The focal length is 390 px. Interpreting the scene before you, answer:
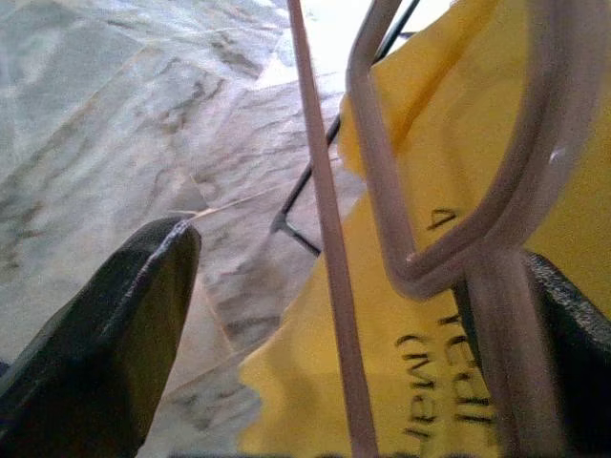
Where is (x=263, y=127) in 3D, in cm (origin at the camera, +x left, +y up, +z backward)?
(11.3, 25.4, -102.5)

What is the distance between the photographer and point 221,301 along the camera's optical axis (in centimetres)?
79.7

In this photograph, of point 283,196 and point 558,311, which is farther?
point 283,196

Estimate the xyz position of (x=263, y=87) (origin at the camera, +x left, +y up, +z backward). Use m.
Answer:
(0.123, 0.382, -1.088)

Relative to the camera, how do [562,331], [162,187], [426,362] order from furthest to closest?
[162,187]
[426,362]
[562,331]

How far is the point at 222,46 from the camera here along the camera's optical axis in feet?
3.660

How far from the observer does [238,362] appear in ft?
2.481

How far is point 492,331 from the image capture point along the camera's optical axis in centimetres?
7.3

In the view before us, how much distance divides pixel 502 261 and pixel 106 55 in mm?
1152

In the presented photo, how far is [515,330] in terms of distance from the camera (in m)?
0.072

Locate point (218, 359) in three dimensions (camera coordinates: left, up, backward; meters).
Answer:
(0.172, -0.264, -0.748)

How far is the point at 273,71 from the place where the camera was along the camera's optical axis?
112.7 centimetres

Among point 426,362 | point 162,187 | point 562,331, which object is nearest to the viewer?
point 562,331

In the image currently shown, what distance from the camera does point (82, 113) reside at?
0.900m

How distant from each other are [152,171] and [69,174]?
0.554 ft

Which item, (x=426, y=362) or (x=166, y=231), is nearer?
(x=166, y=231)

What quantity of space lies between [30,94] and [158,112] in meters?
0.280

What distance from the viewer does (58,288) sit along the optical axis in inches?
28.64

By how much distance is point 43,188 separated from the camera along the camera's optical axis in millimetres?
807

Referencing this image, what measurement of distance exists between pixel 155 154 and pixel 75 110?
0.210 m

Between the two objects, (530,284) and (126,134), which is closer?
(530,284)

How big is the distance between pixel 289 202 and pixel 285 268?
149mm
